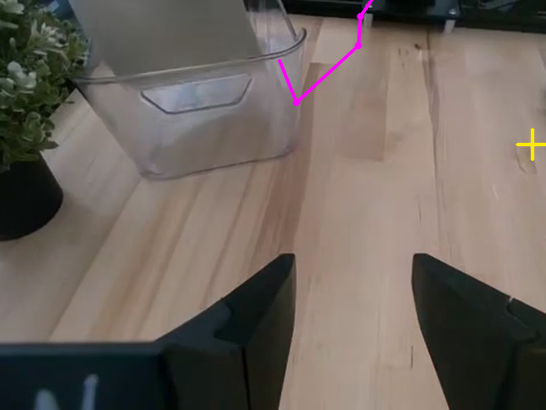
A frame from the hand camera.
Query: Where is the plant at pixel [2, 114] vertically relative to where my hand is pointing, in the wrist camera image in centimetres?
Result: 3.7 cm up
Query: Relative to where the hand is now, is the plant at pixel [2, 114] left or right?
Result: Left
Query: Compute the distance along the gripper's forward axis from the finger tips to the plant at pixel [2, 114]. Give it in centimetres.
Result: Approximately 9.6 cm
